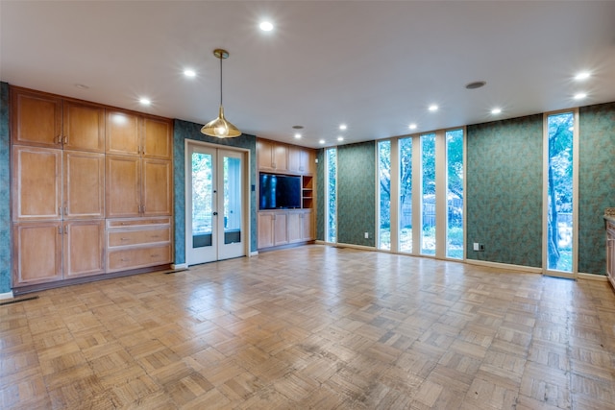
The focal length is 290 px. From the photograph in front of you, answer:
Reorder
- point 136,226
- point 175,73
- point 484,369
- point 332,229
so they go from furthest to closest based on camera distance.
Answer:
point 332,229 > point 136,226 > point 175,73 > point 484,369

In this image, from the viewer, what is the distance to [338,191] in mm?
7336

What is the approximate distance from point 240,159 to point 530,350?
17.4ft

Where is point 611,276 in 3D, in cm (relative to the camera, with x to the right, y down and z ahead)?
(396, 93, 376)

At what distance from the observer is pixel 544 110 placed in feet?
14.4

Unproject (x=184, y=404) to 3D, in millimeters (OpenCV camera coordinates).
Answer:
(-702, 1137, 1640)

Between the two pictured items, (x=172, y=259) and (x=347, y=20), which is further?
(x=172, y=259)

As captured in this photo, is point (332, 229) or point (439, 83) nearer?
point (439, 83)

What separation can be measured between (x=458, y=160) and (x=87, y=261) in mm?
6301

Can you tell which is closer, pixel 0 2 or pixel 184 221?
pixel 0 2

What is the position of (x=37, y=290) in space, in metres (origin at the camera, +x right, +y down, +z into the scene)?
(-3.43, 1.09, 3.67)

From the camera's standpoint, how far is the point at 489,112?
4.49 m

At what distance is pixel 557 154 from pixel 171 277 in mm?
6245

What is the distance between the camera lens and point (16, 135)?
11.4ft

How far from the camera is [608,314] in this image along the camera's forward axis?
9.50ft

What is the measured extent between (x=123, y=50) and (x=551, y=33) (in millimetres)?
3689

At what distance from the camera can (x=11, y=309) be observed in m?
3.07

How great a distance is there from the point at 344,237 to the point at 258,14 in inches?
224

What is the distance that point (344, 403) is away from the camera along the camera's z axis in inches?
64.7

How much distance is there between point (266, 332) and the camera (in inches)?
99.7

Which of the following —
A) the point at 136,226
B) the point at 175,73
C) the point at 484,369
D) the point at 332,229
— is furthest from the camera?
the point at 332,229

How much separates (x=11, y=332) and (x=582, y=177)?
700 cm

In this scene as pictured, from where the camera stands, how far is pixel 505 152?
4859 millimetres
